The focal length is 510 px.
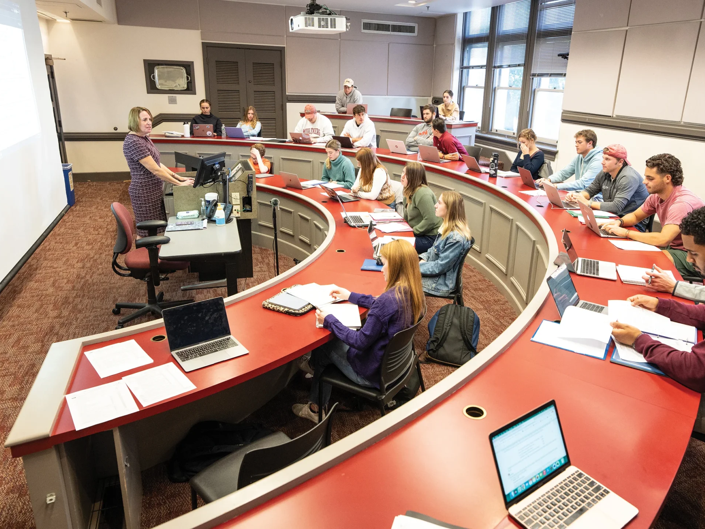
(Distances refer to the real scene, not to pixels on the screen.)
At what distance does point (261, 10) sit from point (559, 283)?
9296mm

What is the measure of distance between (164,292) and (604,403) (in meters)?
4.05

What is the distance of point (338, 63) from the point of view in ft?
34.3

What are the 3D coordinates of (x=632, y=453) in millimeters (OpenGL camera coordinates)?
(818, -551, -1431)

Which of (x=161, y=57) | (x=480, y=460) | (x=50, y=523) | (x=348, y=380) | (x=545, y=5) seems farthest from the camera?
(x=161, y=57)

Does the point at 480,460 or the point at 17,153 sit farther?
the point at 17,153

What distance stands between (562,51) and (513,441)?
7.91 metres

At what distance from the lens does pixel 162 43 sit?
939 cm

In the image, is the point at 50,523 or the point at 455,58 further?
the point at 455,58

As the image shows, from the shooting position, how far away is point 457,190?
18.5ft

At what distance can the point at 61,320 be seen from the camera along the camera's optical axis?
4248 millimetres

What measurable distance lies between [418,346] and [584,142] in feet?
8.74

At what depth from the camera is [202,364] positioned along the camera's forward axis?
2.14m

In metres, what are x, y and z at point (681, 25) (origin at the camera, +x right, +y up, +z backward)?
(3.47, 2.52, -5.13)

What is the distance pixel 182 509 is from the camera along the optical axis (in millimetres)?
2345

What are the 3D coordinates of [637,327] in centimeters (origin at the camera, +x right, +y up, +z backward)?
(121, -27, -207)

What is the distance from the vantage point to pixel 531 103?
8379 mm

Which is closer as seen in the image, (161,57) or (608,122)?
(608,122)

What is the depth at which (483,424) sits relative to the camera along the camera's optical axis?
1576 millimetres

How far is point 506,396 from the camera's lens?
67.8 inches

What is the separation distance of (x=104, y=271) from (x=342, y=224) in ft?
8.83

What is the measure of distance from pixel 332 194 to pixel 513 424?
13.2 feet

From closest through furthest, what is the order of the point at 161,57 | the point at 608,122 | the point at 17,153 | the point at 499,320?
the point at 499,320, the point at 17,153, the point at 608,122, the point at 161,57
